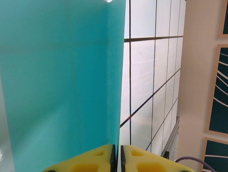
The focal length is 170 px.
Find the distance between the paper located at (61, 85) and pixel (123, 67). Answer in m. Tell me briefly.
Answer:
The distance separating the paper located at (61, 85) and pixel (123, 67) is roughly 0.094 meters.
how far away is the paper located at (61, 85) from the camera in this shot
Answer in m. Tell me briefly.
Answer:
In camera coordinates, the paper located at (61, 85) has a depth of 0.118 meters.
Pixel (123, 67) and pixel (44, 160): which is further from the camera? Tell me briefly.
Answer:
Checking pixel (123, 67) against pixel (44, 160), the farther from the camera turns out to be pixel (123, 67).
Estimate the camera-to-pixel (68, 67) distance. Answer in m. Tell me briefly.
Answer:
Along the camera's viewing axis, pixel (68, 67) is 0.121 meters out.
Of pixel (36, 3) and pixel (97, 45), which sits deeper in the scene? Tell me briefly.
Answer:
In this photo, of pixel (36, 3) and pixel (97, 45), the more distant one is pixel (97, 45).
